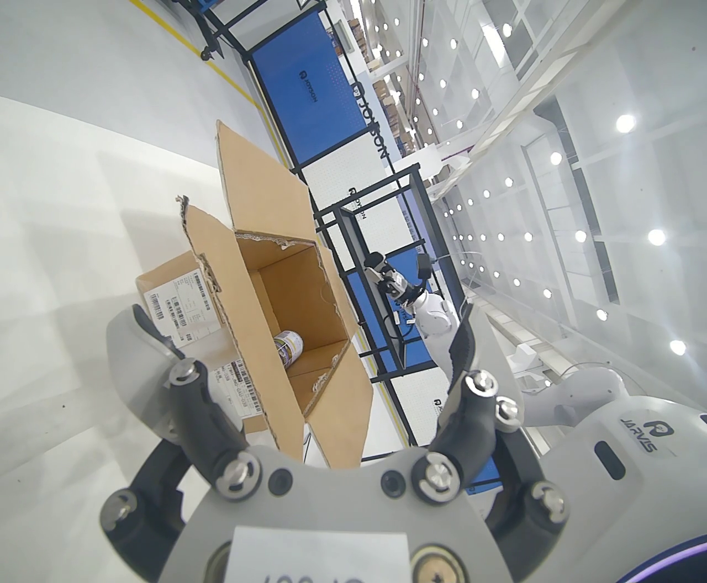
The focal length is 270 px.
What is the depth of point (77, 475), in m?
0.207
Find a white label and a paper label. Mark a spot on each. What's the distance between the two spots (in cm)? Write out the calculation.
White label: at (183, 312), depth ≈ 31.8 cm
Paper label: at (232, 377), depth ≈ 29.6 cm
Gap in the image plane ≈ 9.9 cm
Depth gap = 31.8 - 29.6 = 2.2 cm
Straight-line distance = √(gap in the image plane² + depth gap²) = √(9.9² + 2.2²) = 10.1 cm
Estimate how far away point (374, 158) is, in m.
3.027
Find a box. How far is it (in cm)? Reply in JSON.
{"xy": [271, 280], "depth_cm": 61.8}
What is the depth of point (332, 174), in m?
3.179
